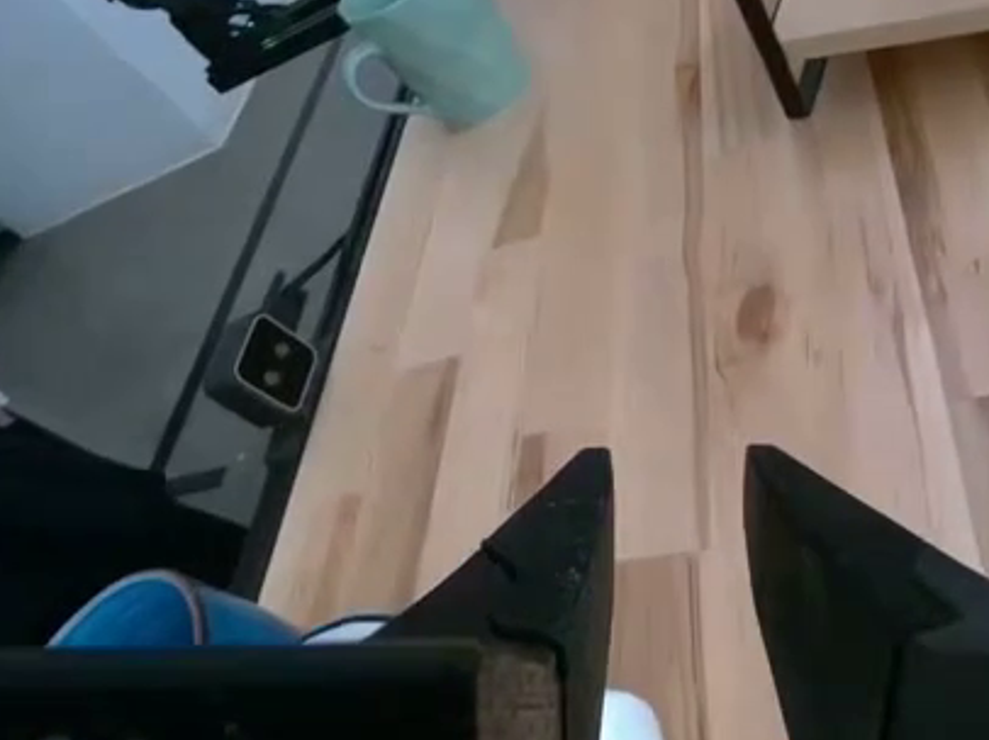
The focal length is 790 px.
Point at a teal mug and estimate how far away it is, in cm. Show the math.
Pixel: (417, 6)
Opposite edges: (344, 79), (495, 3)
Size in the image = √((495 − 344)² + (79 − 3)²) = 169 px
Physical size ≈ 10.6 cm
Distance = focal length × physical size / size in the image = 790 × 10.6 / 169 = 49.6 cm
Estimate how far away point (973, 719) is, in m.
0.051
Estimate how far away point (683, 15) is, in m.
0.491
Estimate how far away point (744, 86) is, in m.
0.425
